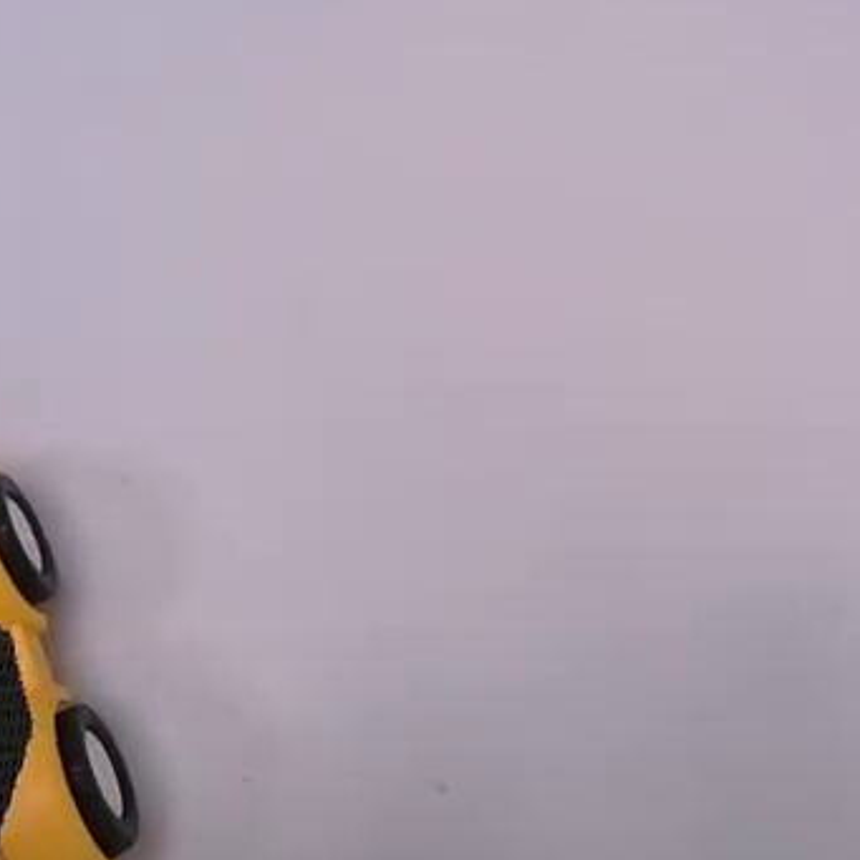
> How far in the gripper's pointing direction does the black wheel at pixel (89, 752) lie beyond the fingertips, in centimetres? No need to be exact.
5
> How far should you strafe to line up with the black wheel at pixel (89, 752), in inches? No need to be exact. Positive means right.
-3
